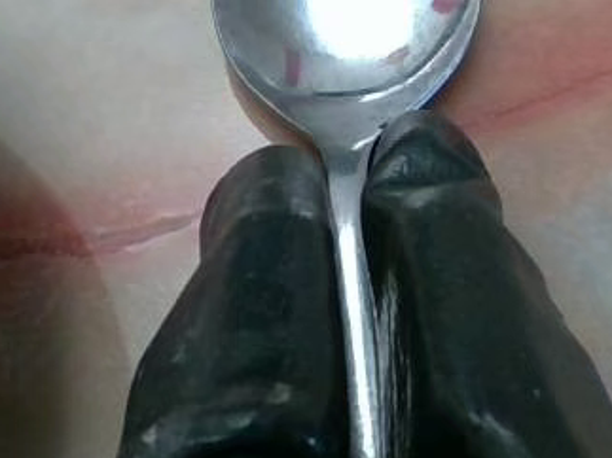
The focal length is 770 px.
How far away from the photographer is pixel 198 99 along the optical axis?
114 mm

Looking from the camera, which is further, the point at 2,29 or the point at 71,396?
the point at 2,29

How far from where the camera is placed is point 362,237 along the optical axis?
98 millimetres

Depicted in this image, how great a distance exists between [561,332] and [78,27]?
0.307 feet

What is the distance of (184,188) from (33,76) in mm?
35

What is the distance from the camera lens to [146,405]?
6.4 centimetres

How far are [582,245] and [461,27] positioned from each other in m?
0.039

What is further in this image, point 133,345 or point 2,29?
point 2,29

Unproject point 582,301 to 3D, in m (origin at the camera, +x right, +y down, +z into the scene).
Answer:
(0.035, 0.009, 0.097)

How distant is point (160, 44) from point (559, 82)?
0.061 m

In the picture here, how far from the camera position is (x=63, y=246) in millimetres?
106

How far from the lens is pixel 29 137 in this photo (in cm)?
11.6

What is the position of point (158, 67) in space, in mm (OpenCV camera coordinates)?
(-23, -25, 119)

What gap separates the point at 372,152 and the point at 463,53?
25mm

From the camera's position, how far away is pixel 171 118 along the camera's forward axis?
114 millimetres

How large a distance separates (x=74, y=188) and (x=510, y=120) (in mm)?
63

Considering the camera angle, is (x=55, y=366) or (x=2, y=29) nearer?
(x=55, y=366)

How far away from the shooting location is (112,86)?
0.119 meters

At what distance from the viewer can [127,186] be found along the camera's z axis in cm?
10.9

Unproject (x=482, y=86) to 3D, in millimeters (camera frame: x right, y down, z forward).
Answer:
(26, -21, 113)

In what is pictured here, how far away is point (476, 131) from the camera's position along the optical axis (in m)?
0.109
